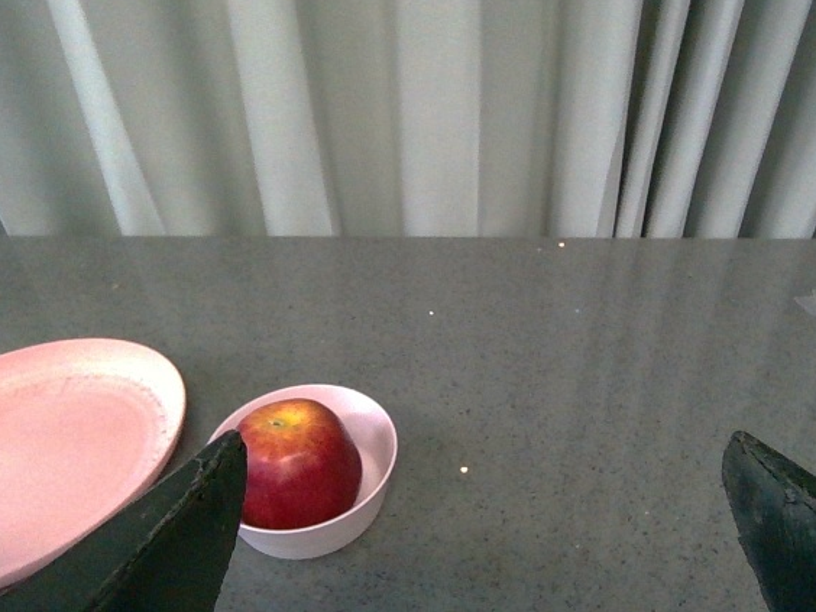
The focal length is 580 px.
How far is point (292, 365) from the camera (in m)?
0.507
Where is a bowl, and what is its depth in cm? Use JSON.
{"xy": [371, 427], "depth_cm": 40.6}
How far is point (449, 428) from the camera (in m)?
0.436
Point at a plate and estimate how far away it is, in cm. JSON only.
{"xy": [78, 418], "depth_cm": 44.6}
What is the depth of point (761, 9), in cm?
56.4
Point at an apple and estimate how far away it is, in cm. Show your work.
Position in the image: (303, 456)
Edge pixels: (297, 398), (303, 526)
Apparent size = sqrt((303 - 297)^2 + (526 - 398)^2) = 128 px
Physical size: about 7.8 cm
Depth = focal length * physical size / apparent size = 580 * 7.8 / 128 = 35.3 cm
